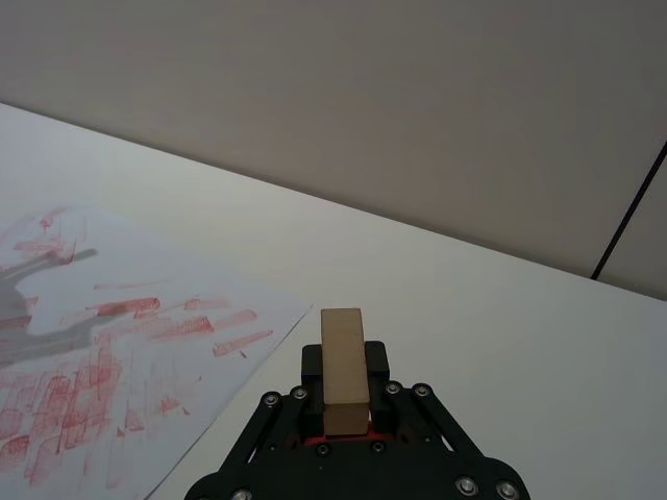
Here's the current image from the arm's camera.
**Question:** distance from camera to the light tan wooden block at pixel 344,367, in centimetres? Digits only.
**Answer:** 15.5

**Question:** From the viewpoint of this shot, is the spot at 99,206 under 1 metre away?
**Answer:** Yes

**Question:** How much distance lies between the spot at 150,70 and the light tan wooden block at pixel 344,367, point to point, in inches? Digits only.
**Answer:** 18.6

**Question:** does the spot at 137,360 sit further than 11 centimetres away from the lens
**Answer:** Yes

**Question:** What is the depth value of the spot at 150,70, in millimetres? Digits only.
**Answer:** 482

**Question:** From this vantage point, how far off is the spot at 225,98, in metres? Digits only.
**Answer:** 0.457

